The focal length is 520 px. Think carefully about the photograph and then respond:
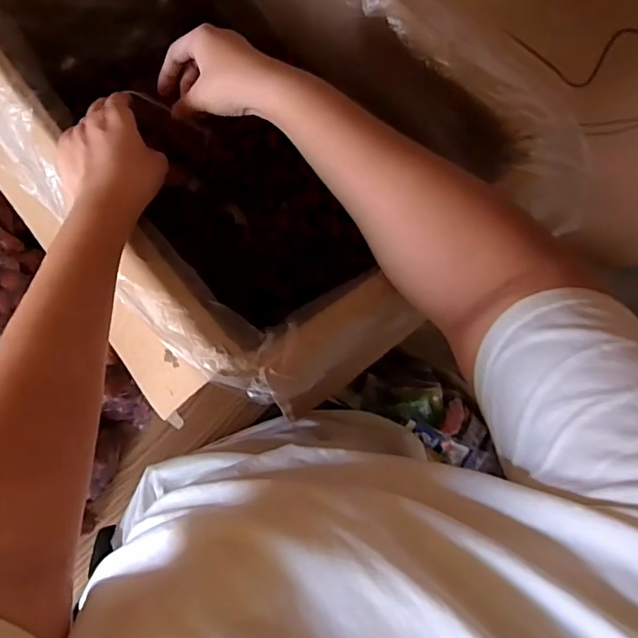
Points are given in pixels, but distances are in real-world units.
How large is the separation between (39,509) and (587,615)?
230 mm

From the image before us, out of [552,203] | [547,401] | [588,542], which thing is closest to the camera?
[588,542]

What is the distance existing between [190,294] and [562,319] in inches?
9.38

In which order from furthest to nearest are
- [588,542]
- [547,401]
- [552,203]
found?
[552,203], [547,401], [588,542]

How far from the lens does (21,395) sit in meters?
0.26

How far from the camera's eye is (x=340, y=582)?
23.7cm

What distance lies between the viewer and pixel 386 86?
1.712ft

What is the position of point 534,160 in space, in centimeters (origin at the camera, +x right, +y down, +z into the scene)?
(16.5, -13.3, 44.4)

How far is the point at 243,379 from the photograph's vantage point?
39.3 cm

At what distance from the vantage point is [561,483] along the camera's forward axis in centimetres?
25.6

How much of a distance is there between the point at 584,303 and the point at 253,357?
0.21 metres

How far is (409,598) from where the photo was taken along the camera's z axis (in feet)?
0.72

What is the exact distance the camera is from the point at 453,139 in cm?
50.3

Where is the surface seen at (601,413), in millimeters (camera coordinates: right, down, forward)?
(117, 37, 260)

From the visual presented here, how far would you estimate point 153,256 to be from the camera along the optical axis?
384mm

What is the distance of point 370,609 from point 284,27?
59.1 cm

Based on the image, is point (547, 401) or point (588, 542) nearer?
point (588, 542)

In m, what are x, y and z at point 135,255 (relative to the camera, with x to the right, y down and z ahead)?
(-0.146, -0.052, 0.381)

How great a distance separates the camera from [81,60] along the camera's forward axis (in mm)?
585

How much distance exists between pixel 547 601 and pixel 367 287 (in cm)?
23.7

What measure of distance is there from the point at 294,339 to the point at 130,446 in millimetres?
334

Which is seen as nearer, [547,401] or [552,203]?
[547,401]
